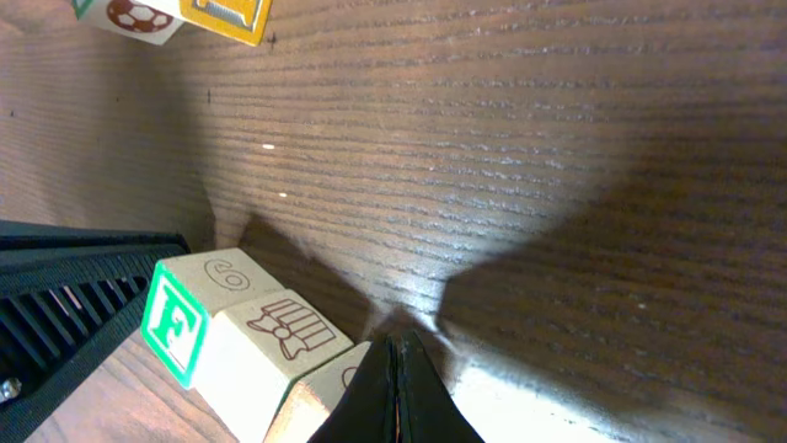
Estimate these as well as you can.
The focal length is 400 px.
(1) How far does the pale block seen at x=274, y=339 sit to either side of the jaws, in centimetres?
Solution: left 3.1
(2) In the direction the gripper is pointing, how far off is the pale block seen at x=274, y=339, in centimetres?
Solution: 1.4
